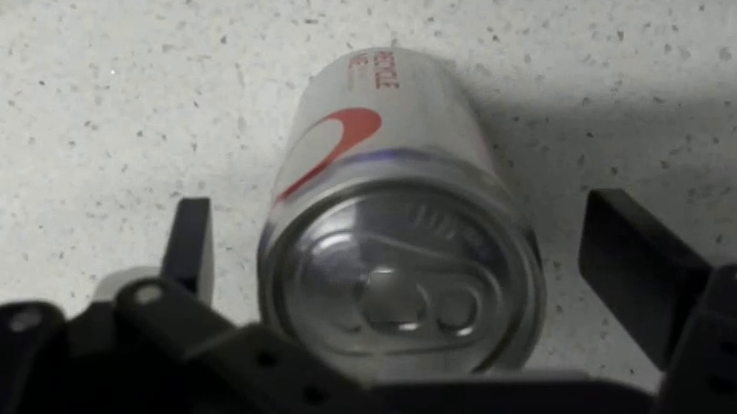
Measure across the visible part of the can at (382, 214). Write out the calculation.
Physical size: about 4.9 cm
Edge pixels: (269, 214), (520, 214)
Apparent size = 520 - 269 = 251 px
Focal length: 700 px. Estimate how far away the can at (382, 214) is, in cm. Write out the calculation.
Depth = focal length * physical size / apparent size = 700 * 4.9 / 251 = 13.7 cm
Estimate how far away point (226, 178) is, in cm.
24.4
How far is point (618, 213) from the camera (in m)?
0.145
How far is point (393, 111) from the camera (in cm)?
15.8
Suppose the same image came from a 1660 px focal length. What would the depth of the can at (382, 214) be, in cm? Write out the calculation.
Depth = focal length * physical size / apparent size = 1660 * 4.9 / 251 = 32.4 cm
